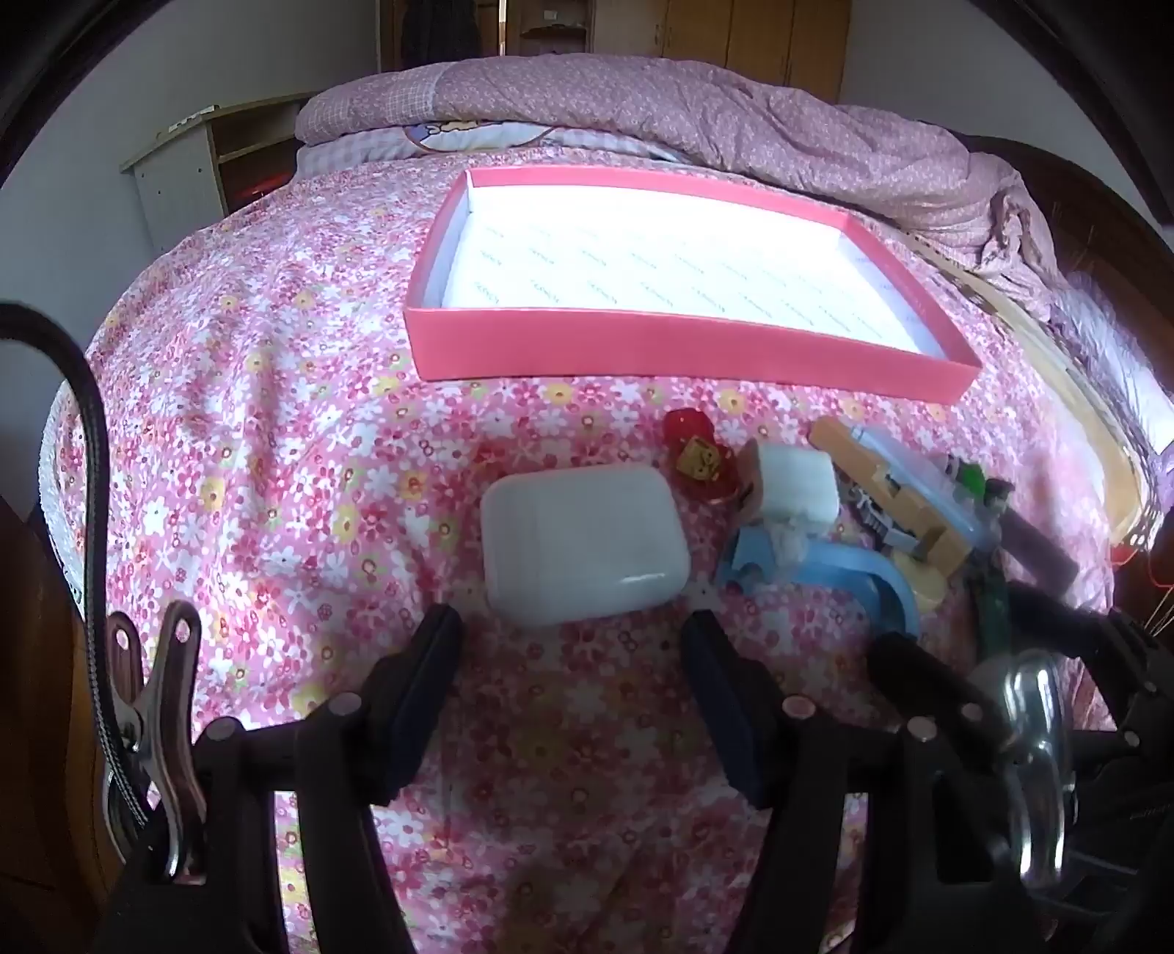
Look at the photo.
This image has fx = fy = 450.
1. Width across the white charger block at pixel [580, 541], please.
5.3 centimetres
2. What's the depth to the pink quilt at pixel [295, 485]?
13.8 centimetres
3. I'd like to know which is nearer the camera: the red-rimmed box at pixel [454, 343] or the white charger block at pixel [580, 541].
The white charger block
